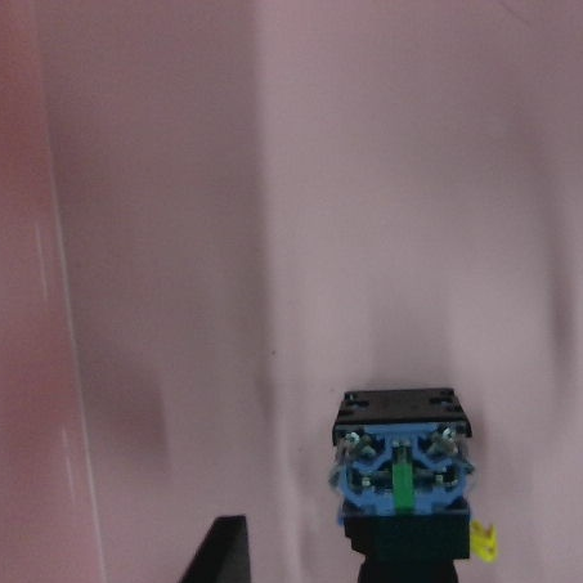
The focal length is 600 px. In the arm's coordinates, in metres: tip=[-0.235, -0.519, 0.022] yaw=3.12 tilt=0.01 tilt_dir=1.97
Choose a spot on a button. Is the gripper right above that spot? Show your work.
Button: pixel (436, 566)
Going straight down, the gripper lands at: (426, 525)
Offset right in the image ≈ 0.002 m
Offset up in the image ≈ -0.009 m
Image right, in the arm's axes = (cos(yaw), sin(yaw)) = (cos(3.12), sin(3.12)) = (-1.000, 0.022)
Image up, in the arm's axes = (-sin(yaw), cos(yaw)) = (-0.022, -1.000)
Move = offset right · image right + offset up · image up = 0.002 · (-1.000, 0.022) + (-0.009) · (-0.022, -1.000) = (-0.002, 0.009) m
New position = tip + move = (-0.235, -0.519) + (-0.002, 0.009) = (-0.237, -0.510) m
Distance to move = √((-0.002)² + 0.009²) = 0.009 m
Lined up (within 0.02 m)? 0.009 < 0.02, so yes
